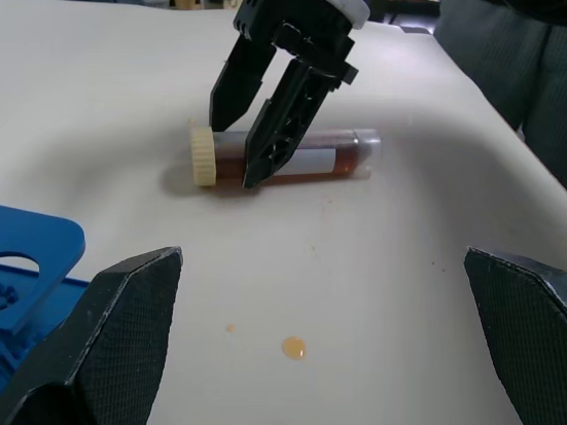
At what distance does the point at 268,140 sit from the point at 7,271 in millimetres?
137

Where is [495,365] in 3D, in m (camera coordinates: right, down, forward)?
(0.046, 0.034, 0.086)

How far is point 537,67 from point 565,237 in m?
0.457

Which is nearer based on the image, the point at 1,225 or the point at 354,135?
the point at 1,225

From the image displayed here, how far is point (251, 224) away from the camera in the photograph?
0.715ft

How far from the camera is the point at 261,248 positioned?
204 mm

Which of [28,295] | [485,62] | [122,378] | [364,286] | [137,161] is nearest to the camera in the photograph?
[122,378]

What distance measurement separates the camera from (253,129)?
22.5cm

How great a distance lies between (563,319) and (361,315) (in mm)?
114

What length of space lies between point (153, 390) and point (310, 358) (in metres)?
0.088

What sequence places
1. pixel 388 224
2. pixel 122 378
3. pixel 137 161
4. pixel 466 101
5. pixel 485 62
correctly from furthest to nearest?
pixel 485 62 → pixel 466 101 → pixel 137 161 → pixel 388 224 → pixel 122 378

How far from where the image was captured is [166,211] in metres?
0.224

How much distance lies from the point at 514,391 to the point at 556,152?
2.226 ft

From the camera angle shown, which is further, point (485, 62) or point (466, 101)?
point (485, 62)

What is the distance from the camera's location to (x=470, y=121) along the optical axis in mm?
351

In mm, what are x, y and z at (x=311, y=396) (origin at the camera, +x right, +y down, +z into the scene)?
(10, 68, 145)

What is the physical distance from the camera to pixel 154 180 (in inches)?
9.65

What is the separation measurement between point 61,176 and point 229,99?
11.6 cm

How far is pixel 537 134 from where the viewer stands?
2.073 feet

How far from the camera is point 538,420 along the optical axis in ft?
0.230

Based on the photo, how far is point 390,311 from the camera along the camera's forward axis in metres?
0.177

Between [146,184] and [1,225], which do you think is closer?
[1,225]

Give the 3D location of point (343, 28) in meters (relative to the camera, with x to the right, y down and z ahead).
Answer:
(0.030, -0.093, 0.207)
